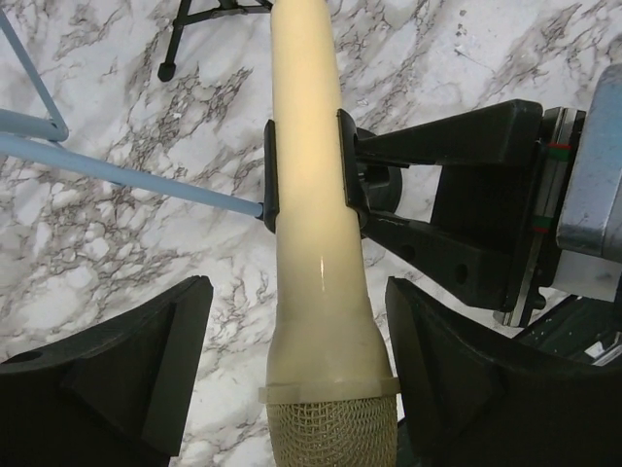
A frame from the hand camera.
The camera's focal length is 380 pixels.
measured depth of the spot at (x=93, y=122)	408 mm
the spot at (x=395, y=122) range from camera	370 mm
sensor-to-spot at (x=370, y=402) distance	109 mm
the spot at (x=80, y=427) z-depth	68 mm
